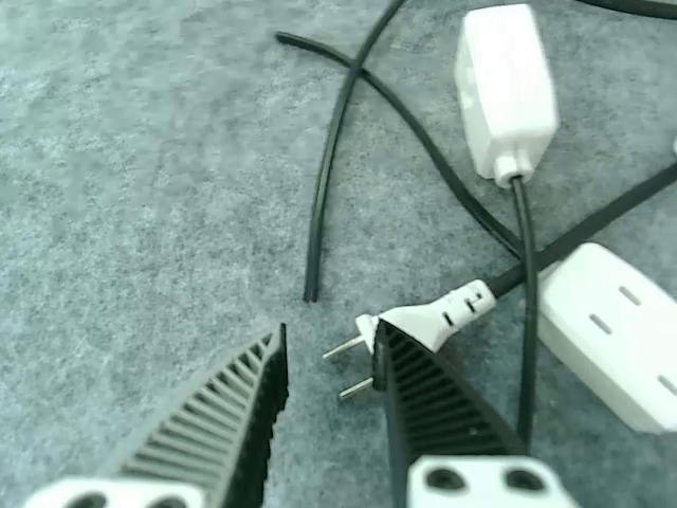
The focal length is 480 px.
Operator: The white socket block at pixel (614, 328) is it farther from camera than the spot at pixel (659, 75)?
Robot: Nope.
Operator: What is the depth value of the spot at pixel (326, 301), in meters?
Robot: 0.14 meters.
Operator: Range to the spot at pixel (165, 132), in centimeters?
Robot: 15 centimeters.
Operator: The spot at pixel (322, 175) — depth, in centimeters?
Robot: 14 centimeters.
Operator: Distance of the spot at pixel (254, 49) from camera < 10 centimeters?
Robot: Nope.
